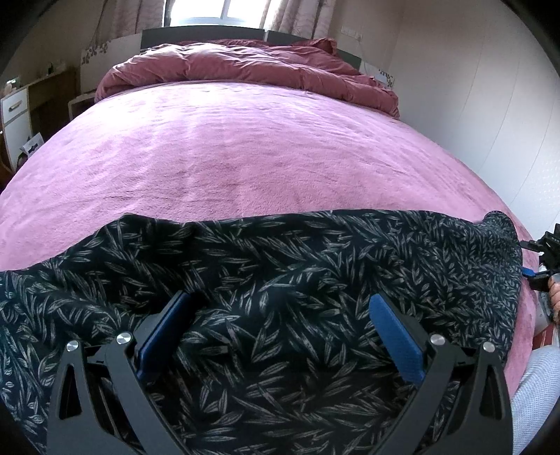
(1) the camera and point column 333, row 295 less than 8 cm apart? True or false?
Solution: False.
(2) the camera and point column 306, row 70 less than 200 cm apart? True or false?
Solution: True.
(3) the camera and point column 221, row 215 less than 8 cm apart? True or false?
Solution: False.
